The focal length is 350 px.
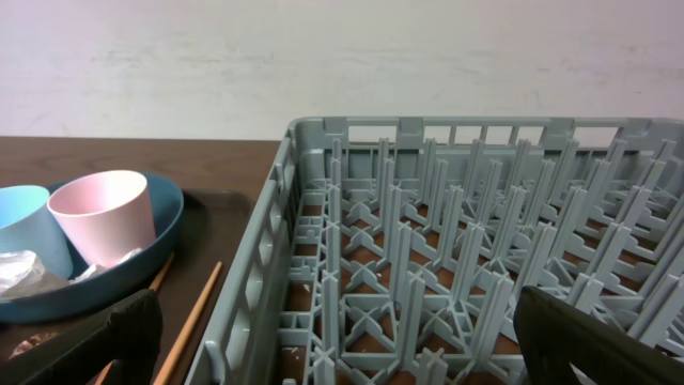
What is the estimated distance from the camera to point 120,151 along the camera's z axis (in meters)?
0.59

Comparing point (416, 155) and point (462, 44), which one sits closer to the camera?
point (416, 155)

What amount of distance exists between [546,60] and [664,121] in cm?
17.6

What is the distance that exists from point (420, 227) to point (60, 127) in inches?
26.60

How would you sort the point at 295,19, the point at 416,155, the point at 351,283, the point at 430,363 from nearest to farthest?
1. the point at 430,363
2. the point at 351,283
3. the point at 416,155
4. the point at 295,19

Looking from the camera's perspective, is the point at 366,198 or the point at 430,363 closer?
the point at 430,363

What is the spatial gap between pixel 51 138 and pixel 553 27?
86.9 centimetres

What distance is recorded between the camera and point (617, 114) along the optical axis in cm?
55.8

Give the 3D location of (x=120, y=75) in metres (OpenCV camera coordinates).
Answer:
(-0.368, -0.194, 0.579)

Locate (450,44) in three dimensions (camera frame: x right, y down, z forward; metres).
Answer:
(0.169, -0.222, 0.522)

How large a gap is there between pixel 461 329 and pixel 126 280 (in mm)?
280

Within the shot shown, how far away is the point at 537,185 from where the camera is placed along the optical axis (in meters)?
0.38

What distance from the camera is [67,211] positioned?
297 millimetres

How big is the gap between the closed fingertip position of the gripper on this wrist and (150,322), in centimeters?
4.7

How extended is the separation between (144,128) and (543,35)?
0.68 metres

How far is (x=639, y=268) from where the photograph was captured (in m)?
0.32

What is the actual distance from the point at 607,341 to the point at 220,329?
0.487 ft

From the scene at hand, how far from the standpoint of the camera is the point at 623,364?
5.9cm

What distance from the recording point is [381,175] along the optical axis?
42.2 cm

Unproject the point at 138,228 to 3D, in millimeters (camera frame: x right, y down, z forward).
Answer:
(-178, 33, 307)

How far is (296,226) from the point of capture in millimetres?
375

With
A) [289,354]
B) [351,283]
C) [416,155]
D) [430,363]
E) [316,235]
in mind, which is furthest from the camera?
[416,155]

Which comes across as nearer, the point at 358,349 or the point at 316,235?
the point at 358,349

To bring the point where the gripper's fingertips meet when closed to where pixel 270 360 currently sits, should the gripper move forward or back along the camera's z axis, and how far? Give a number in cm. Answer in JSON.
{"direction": "forward", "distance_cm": 14.3}

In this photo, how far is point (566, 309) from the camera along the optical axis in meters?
0.07

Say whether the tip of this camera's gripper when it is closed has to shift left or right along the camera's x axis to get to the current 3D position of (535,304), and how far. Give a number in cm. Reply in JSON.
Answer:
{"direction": "right", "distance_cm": 4.7}

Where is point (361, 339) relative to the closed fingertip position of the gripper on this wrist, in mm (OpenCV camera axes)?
(18, 81, 175)
